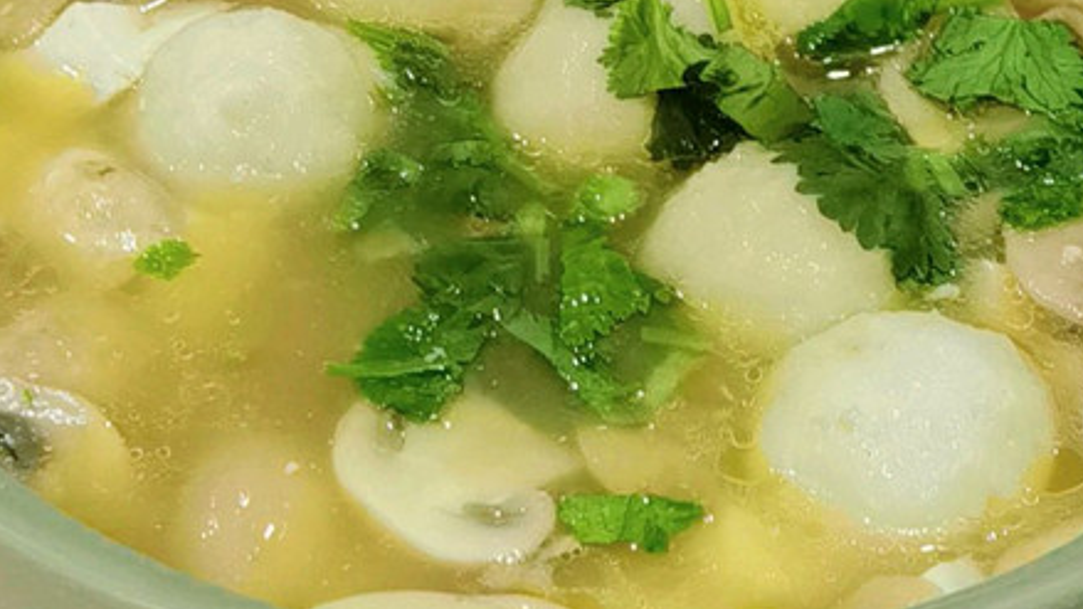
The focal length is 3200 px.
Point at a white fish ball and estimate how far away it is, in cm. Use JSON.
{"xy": [906, 420], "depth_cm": 39.1}
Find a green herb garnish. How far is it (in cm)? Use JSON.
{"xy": [879, 186], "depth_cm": 41.4}
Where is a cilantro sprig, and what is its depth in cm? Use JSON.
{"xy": [499, 255], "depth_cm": 41.2}
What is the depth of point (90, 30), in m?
0.443
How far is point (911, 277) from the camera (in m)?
0.412
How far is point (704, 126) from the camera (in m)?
0.428
